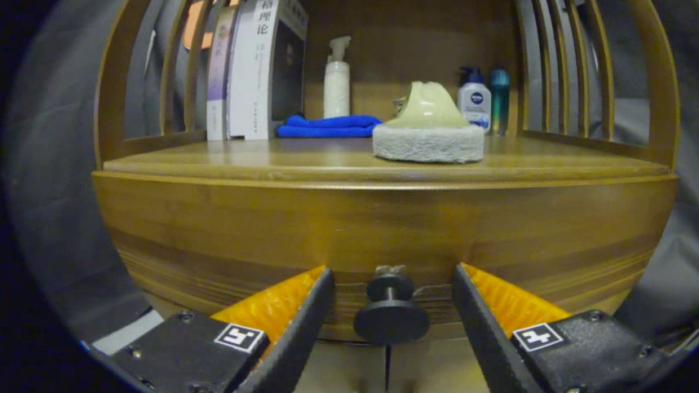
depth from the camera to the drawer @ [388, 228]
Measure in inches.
5.4 in.
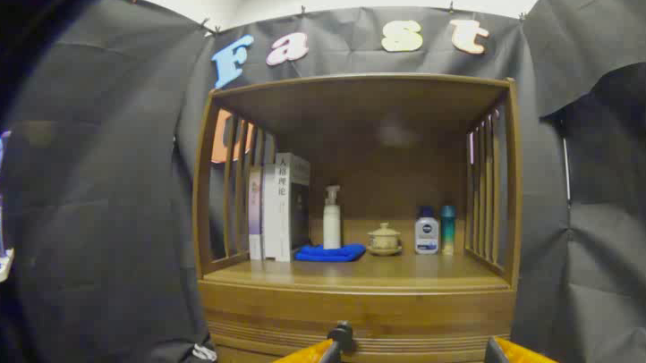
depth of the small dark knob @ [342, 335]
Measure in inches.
14.0 in.
